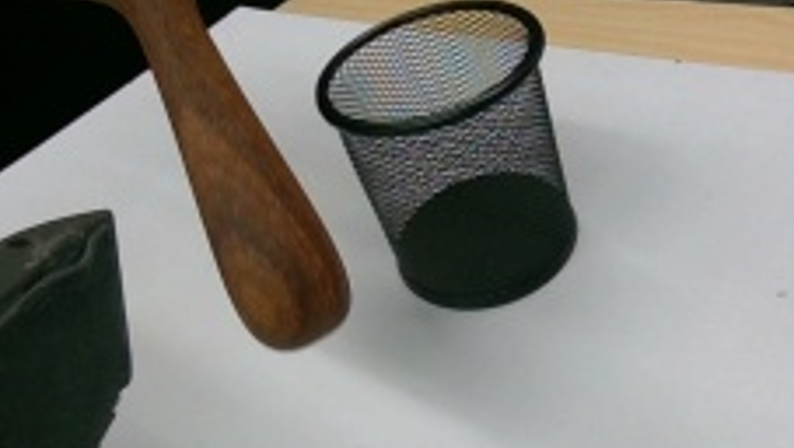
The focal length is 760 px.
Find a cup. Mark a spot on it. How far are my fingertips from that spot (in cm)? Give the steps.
Where the fingertips would meet: pixel (485, 232), depth ≈ 11.2 cm
Cup: pixel (466, 57), depth ≈ 32.4 cm
Ahead = object depth − fingertip depth = 32.4 − 11.2 = 21.2 cm
Right of the fingertips ≈ 0.9 cm
Down from the fingertips ≈ -6.2 cm
Distance = √(ahead² + right² + down²) = √(21.2² + 0.9² + (-6.2)²) = 22.1 cm
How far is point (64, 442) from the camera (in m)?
0.07
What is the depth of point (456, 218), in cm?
28.8
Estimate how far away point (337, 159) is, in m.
0.43
